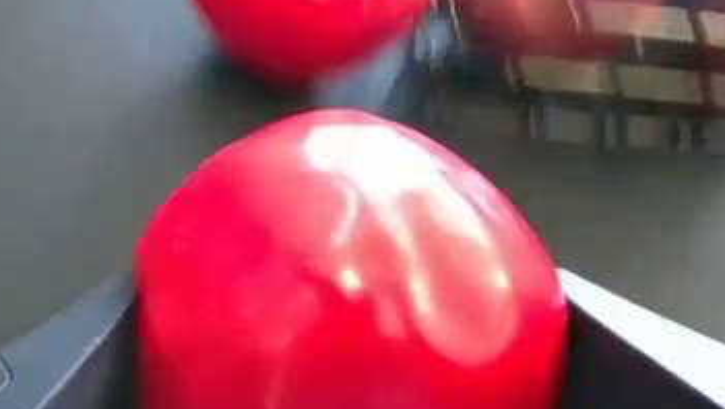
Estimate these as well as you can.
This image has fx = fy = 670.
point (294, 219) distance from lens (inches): 3.3
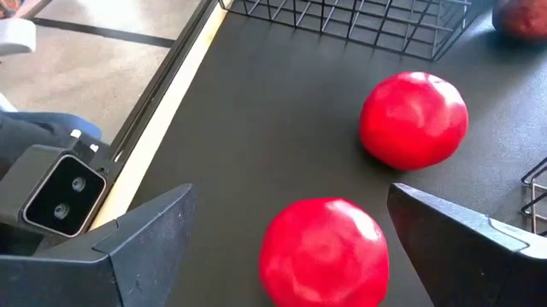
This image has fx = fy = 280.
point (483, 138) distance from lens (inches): 9.2
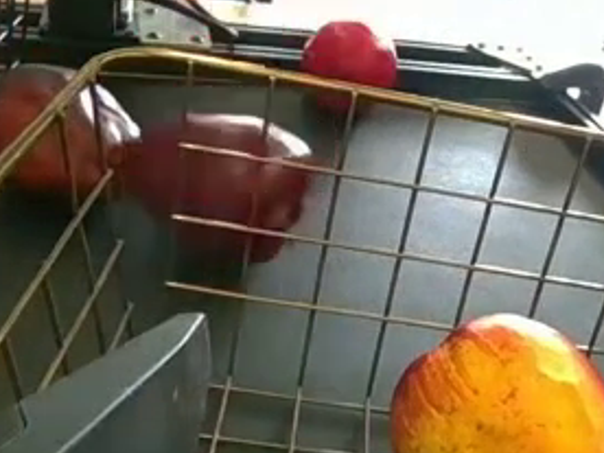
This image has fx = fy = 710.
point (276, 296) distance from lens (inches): 14.4
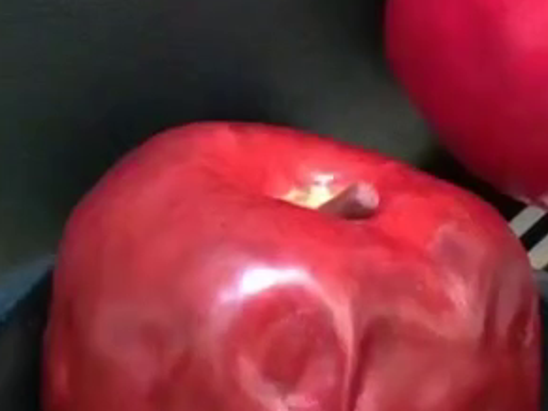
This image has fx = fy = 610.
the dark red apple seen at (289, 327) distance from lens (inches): 2.7
